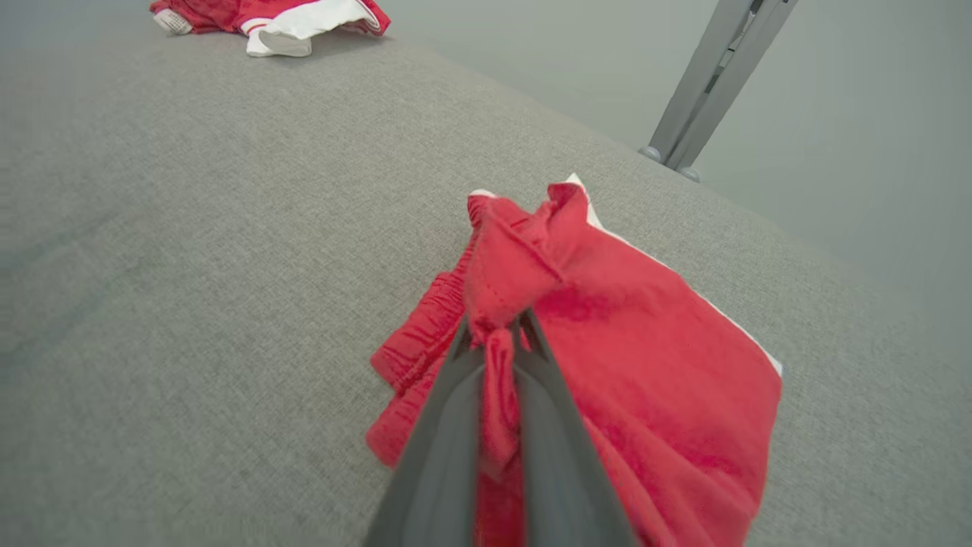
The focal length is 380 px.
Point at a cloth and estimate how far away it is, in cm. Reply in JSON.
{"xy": [278, 23], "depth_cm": 31.6}
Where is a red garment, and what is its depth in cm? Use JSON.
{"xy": [221, 21], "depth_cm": 35.3}
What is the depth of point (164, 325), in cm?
16.9
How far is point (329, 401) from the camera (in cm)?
15.6
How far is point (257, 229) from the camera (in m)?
0.206
